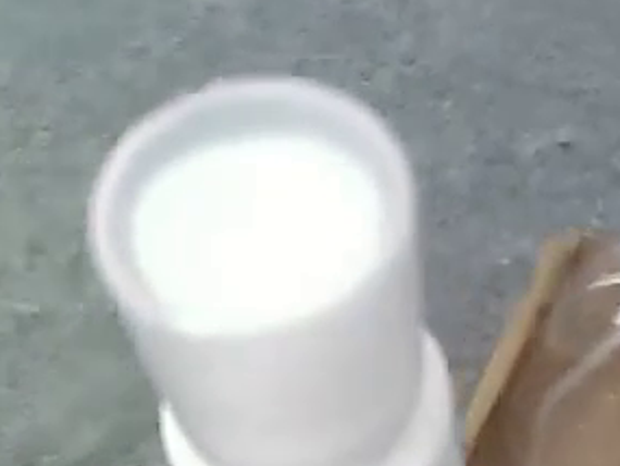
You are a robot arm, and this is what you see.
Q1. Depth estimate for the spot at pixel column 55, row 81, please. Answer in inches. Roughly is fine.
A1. around 16 inches

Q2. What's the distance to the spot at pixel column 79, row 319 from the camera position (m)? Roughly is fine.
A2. around 0.35 meters

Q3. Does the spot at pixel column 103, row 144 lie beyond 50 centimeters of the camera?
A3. no

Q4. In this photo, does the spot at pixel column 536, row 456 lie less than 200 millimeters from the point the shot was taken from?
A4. no

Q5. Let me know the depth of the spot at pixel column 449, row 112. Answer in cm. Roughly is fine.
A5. around 41 centimeters

